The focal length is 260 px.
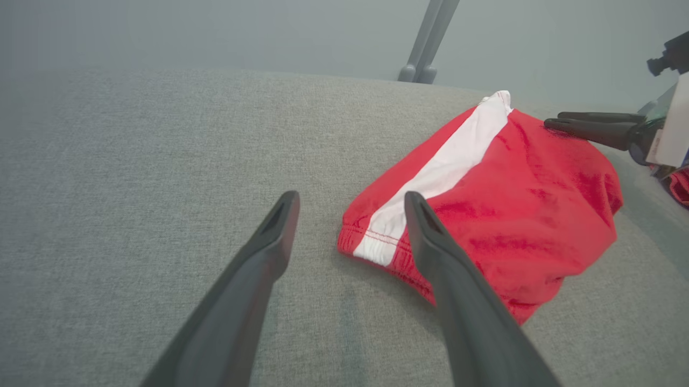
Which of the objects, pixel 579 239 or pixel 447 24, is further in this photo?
pixel 447 24

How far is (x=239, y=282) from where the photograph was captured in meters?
0.07

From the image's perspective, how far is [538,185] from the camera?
9.22 inches

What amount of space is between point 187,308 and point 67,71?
0.32 meters

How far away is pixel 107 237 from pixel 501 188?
0.29 m

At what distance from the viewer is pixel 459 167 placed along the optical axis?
0.23 metres

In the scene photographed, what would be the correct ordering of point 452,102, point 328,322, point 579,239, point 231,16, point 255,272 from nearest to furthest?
point 255,272 → point 328,322 → point 579,239 → point 452,102 → point 231,16

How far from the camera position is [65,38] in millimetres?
487

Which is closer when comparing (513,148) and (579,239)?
(579,239)

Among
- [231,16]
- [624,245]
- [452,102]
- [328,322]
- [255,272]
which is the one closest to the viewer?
[255,272]

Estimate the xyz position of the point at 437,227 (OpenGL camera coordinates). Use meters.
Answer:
(0.030, -0.014, -0.085)

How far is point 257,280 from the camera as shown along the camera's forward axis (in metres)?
0.07

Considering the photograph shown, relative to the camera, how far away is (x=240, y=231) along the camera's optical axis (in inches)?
7.24

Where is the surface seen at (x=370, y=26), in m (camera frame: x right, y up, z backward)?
(0.054, 0.345, -0.566)

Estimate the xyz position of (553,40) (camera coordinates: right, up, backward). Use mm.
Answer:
(537, 371, -655)

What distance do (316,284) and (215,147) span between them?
0.485 ft

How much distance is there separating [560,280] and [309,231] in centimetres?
17.6

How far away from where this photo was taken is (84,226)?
6.66 inches

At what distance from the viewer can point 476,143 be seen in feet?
0.85

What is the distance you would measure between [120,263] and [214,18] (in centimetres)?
52.9

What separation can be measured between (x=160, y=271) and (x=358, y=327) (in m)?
0.13

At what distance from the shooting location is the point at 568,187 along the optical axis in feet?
0.77

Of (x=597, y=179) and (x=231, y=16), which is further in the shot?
(x=231, y=16)
